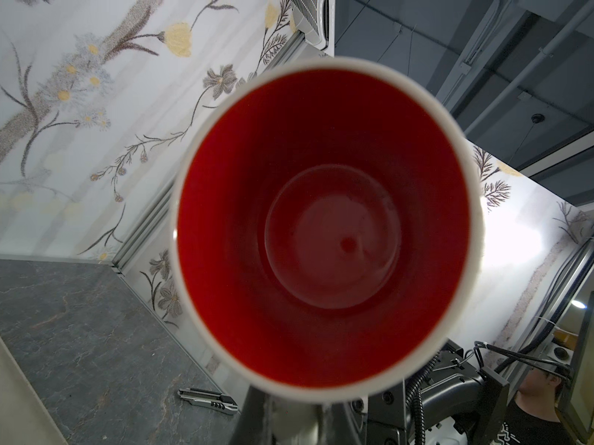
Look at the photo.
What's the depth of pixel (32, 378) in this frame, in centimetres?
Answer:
36.0
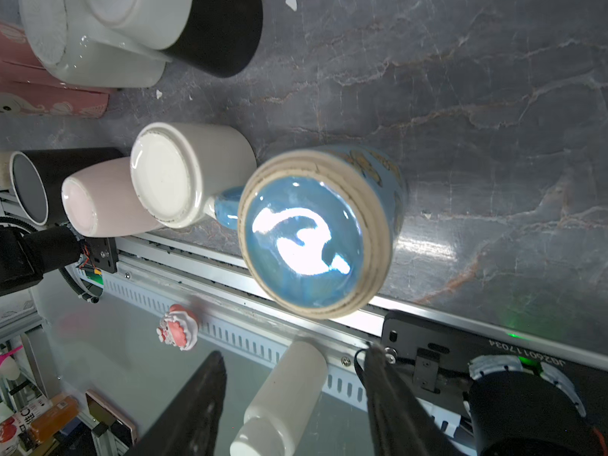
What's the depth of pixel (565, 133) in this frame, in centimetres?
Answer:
16.3
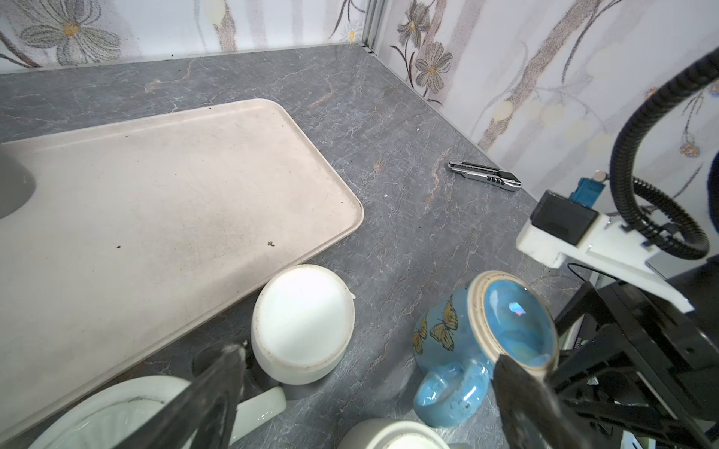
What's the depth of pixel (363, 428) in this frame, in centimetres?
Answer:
20.2
